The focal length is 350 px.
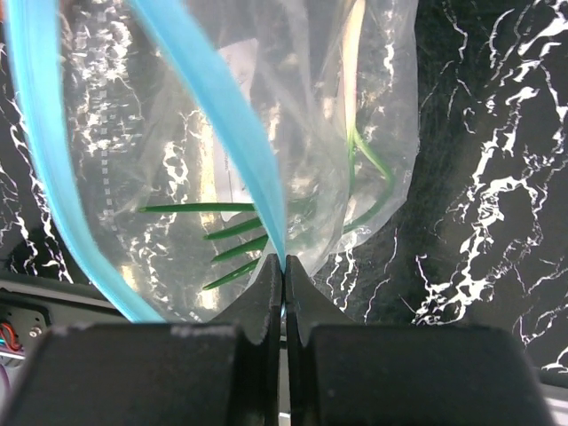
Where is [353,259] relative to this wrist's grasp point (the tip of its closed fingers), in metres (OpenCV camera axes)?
(0.072, 0.026, 0.218)

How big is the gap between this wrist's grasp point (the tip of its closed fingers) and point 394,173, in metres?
0.208

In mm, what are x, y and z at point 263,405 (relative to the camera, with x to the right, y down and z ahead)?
(-4, 34, 62)

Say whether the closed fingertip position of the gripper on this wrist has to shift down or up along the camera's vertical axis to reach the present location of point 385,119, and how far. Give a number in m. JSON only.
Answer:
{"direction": "up", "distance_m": 0.104}

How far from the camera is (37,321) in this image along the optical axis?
0.463m

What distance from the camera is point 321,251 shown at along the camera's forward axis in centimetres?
36.0

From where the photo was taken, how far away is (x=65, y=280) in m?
0.436

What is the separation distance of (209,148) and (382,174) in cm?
16.6

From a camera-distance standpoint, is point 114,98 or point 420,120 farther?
point 114,98

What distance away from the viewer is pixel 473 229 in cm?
33.5

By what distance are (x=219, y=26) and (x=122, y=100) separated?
0.118 m

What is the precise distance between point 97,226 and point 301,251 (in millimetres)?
231

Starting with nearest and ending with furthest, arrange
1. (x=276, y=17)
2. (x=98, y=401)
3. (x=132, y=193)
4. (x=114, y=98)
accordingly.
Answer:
(x=98, y=401)
(x=276, y=17)
(x=114, y=98)
(x=132, y=193)

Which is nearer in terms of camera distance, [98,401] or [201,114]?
[98,401]

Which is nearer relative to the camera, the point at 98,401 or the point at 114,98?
the point at 98,401

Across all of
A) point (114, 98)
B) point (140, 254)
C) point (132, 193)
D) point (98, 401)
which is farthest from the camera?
point (140, 254)

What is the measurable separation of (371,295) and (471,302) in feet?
0.348

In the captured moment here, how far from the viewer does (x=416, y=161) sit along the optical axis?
31.4 cm

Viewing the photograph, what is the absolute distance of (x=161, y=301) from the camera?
0.419 m

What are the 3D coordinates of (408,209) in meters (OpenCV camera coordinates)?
(0.117, -0.007, 0.335)

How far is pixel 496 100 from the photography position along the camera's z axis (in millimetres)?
284

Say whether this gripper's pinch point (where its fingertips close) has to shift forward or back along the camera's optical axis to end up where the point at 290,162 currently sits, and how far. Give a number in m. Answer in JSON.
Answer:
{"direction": "forward", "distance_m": 0.175}

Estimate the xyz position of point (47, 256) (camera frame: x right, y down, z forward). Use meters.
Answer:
(-0.295, 0.048, 0.423)

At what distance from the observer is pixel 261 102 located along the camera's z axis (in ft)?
1.012

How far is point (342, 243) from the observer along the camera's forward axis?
0.358 metres

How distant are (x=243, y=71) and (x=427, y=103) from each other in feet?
0.522

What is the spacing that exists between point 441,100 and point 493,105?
0.137ft
